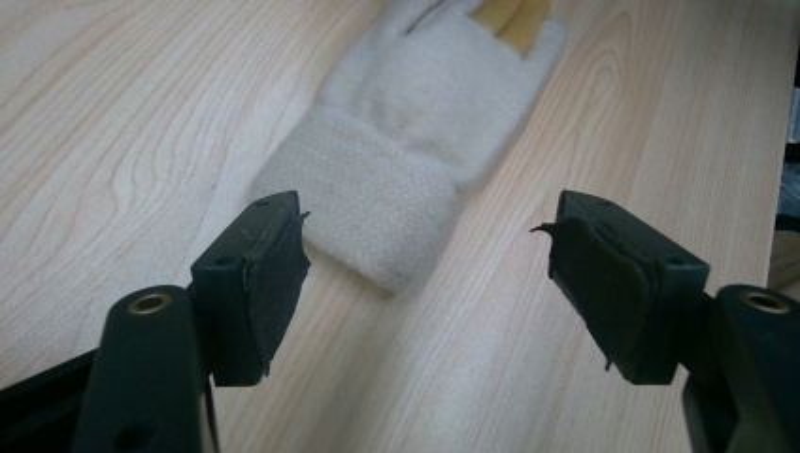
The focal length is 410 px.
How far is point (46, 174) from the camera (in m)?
0.158
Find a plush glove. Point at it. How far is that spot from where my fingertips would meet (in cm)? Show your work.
Where the fingertips would meet: pixel (418, 208), depth: about 10.8 cm
Plush glove: pixel (399, 138), depth: about 16.8 cm
Ahead = object depth - fingertip depth = 16.8 - 10.8 = 6.0 cm
Right of the fingertips: about -0.5 cm
Down from the fingertips: about -3.1 cm
Total distance = sqrt(ahead^2 + right^2 + down^2) = sqrt(6.0^2 + (-0.5)^2 + (-3.1)^2) = 6.8 cm
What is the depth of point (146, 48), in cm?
18.5
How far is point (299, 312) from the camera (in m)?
0.158
